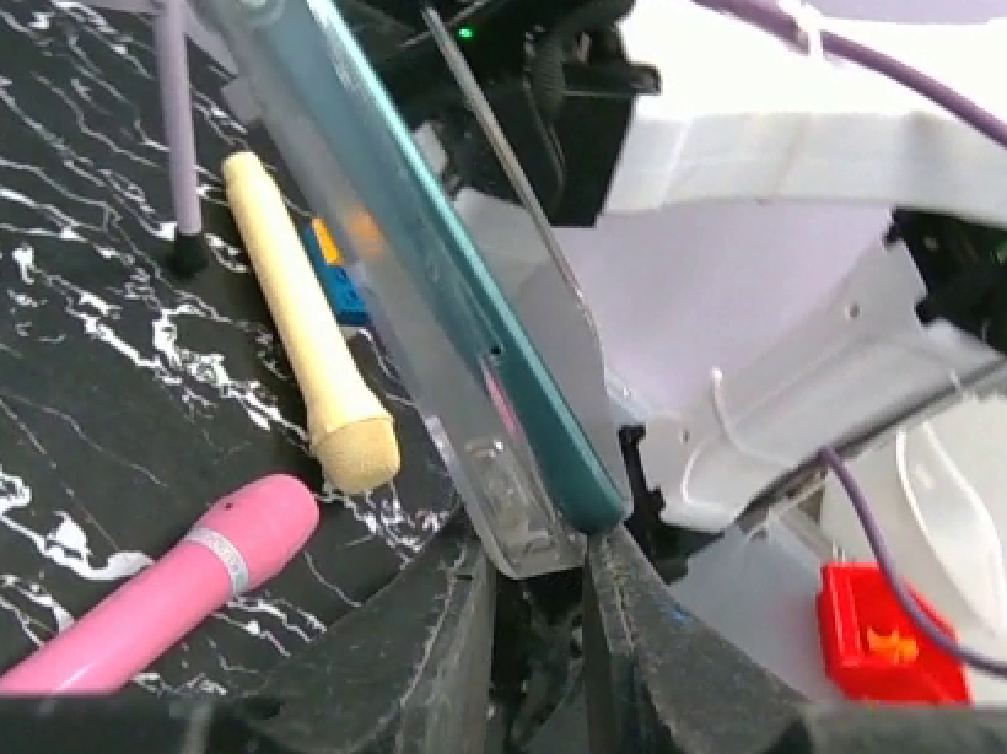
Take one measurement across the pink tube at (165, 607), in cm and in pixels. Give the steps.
True size ~ 3.2 cm
Edges: (138, 575), (185, 632)
Size in the image = sqrt((185 - 138)**2 + (632 - 575)**2) = 74 px
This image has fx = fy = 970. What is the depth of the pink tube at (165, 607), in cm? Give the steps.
Distance = focal length * true size / size in the image = 970 * 3.2 / 74 = 41.9 cm
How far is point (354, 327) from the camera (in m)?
0.636
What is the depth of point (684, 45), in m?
0.310
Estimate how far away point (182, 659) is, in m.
0.442
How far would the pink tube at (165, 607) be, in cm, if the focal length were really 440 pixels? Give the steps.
Distance = focal length * true size / size in the image = 440 * 3.2 / 74 = 19.0 cm
